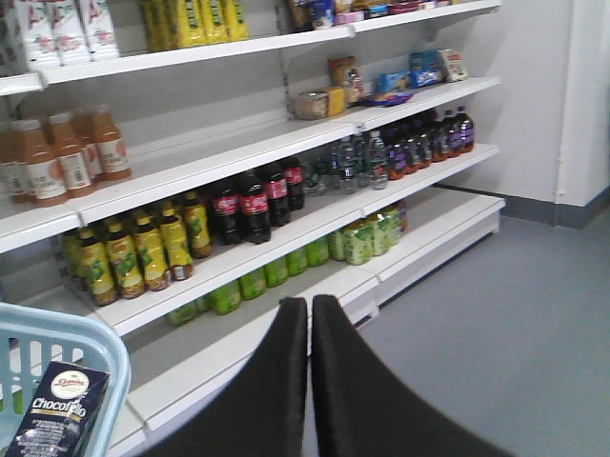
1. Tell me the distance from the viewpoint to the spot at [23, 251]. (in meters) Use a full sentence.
Along the camera's viewing axis, the spot at [23, 251] is 1.269 m out.
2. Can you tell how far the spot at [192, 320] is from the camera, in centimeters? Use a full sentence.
The range from the camera to the spot at [192, 320] is 157.2 cm.
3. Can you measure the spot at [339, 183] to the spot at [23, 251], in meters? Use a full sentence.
The direct distance between the spot at [339, 183] and the spot at [23, 251] works out to 1.075 m.
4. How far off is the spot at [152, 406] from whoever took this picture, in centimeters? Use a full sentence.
The spot at [152, 406] is at a depth of 124.2 cm.
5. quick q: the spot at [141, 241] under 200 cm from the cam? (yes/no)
Yes
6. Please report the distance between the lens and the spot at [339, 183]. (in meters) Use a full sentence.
The camera is separated from the spot at [339, 183] by 1.833 m.
